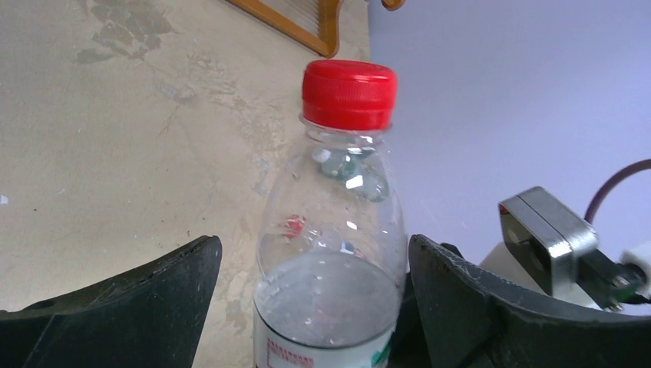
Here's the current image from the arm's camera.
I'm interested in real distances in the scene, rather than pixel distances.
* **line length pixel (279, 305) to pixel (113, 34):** 35 cm
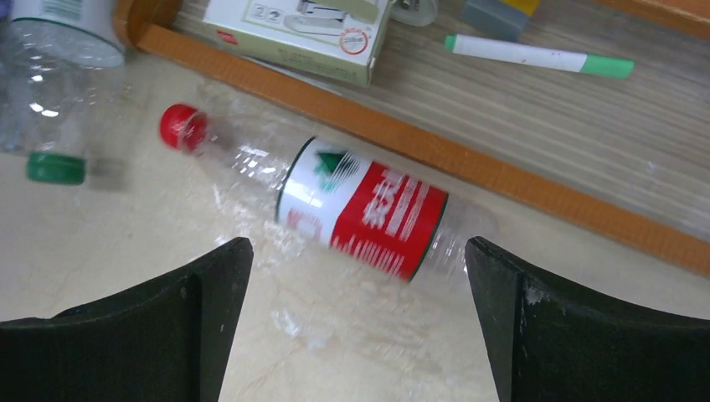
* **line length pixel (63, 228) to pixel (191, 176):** 11 cm
